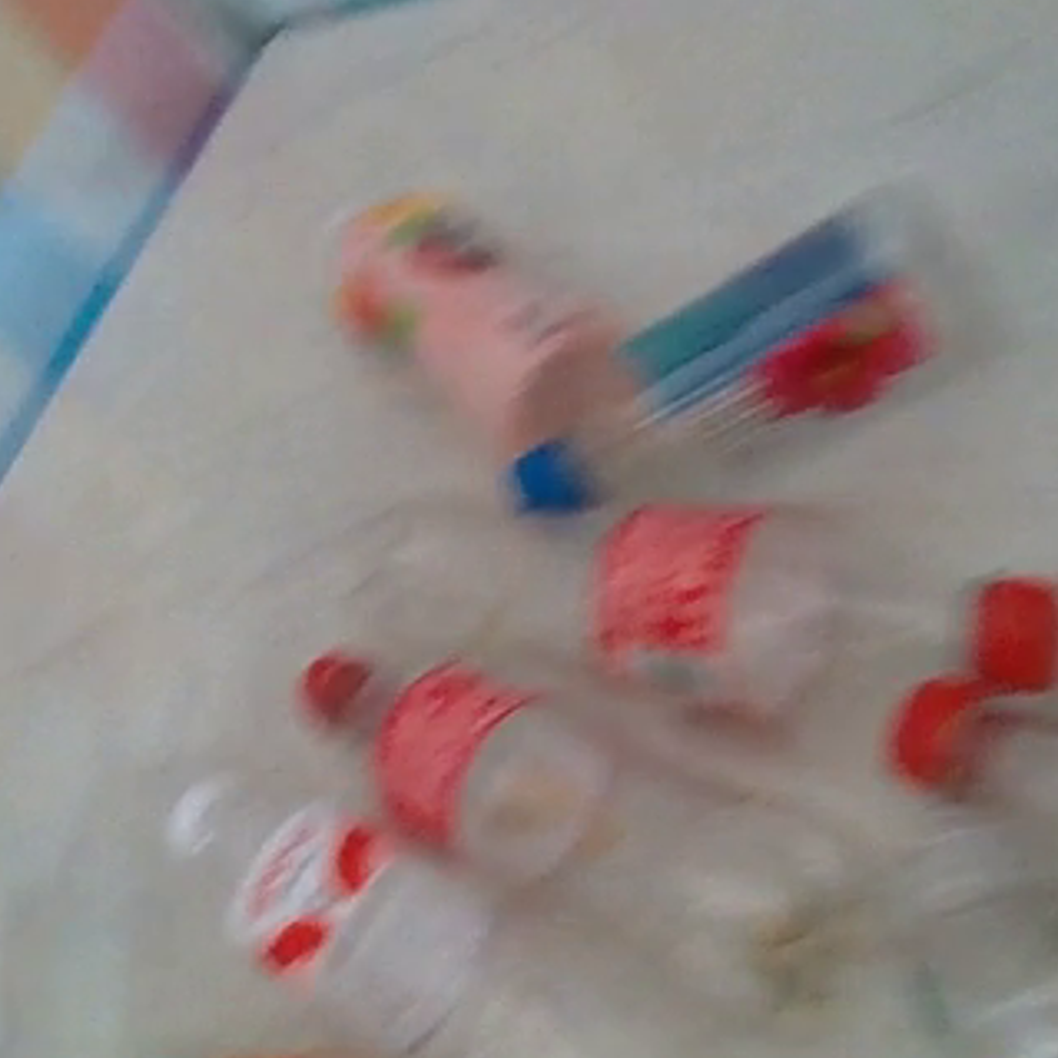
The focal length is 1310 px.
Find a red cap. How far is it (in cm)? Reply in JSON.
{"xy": [1019, 638], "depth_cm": 32.8}
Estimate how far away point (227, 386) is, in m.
0.692
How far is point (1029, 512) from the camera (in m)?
0.389
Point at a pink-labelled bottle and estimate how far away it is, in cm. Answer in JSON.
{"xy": [731, 890], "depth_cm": 33.1}
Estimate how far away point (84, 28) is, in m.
0.849
